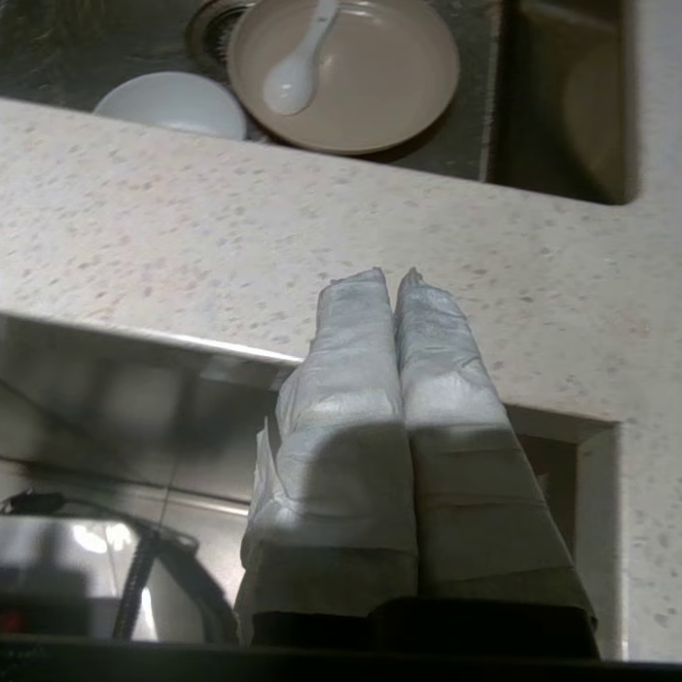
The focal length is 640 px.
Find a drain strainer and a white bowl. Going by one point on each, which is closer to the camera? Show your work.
Drain strainer: pixel (214, 21), depth ≈ 61.4 cm
White bowl: pixel (166, 99), depth ≈ 53.5 cm
Comparison: 53.5 < 61.4
Closer to the camera: white bowl
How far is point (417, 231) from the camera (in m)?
0.28
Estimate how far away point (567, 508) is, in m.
0.28
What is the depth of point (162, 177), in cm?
28.5
